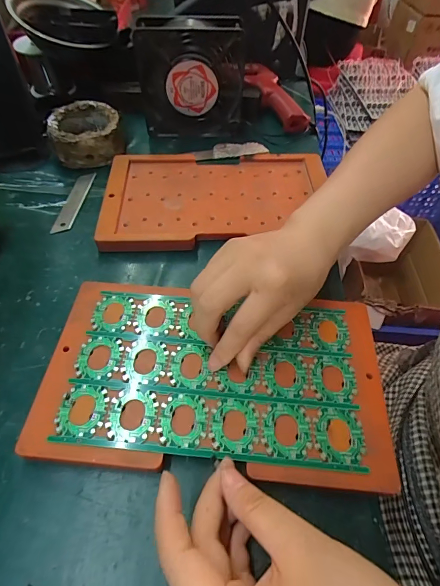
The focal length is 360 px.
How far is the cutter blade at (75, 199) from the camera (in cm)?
38.8
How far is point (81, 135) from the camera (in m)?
0.413
